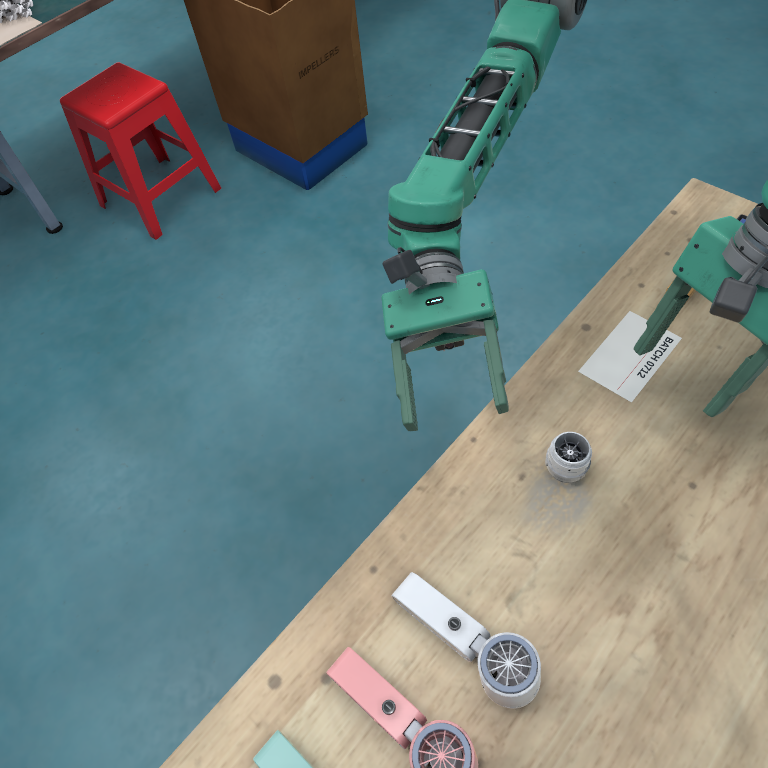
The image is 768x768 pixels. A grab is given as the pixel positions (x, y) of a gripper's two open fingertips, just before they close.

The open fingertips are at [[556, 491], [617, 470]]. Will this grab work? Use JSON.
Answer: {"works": false, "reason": "slips"}

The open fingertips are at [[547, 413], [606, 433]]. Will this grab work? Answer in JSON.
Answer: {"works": false, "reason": "misses"}

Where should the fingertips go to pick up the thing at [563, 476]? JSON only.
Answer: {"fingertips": [[537, 453], [598, 472]]}

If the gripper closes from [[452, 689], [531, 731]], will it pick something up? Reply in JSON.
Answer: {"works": false, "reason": "slips"}

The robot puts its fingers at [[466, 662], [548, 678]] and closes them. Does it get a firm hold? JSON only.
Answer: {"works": true}

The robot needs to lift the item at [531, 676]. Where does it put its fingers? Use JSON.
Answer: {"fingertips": [[468, 653], [548, 689]]}

